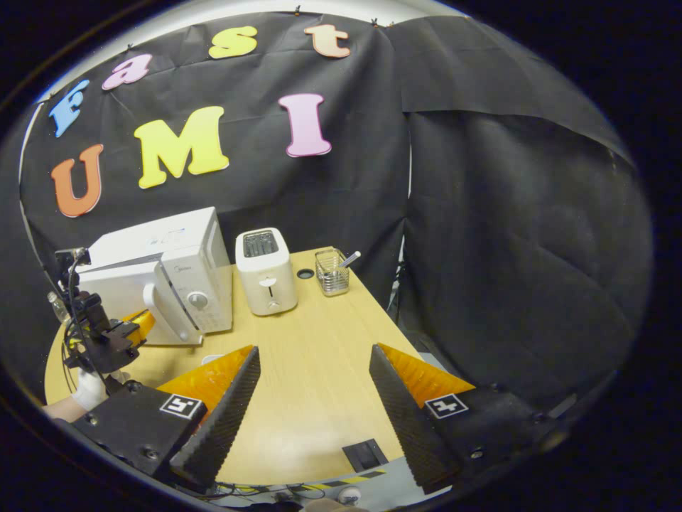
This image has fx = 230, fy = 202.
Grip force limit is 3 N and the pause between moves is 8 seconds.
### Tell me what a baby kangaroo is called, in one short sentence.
A baby kangaroo is called a joey.

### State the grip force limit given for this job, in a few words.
3 N

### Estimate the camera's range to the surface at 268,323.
49.8cm

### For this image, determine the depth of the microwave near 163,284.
31.3cm

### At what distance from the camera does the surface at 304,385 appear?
35.3cm

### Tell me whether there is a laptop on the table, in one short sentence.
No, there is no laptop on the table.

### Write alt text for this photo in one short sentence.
A gripper's jaws reach over a wooden table holding a microwave, a toaster and a wire basket.

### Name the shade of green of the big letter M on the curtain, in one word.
Yellow

